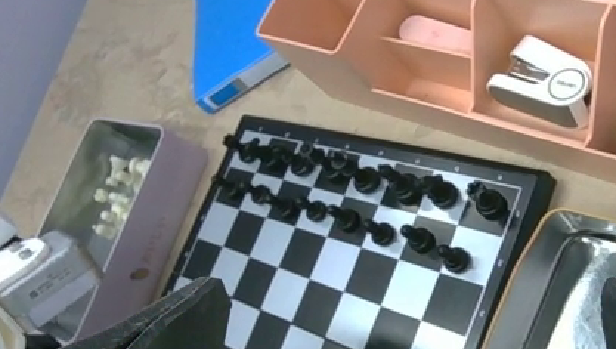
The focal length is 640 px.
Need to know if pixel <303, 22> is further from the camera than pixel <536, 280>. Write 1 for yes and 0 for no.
1
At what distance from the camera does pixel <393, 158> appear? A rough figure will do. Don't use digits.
four hundred forty-two millimetres
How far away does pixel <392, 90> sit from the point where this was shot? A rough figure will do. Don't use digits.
four hundred fifty-six millimetres
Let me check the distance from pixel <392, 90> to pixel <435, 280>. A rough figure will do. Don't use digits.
one hundred forty-four millimetres
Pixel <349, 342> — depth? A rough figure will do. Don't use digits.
four hundred four millimetres
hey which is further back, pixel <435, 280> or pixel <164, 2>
pixel <164, 2>
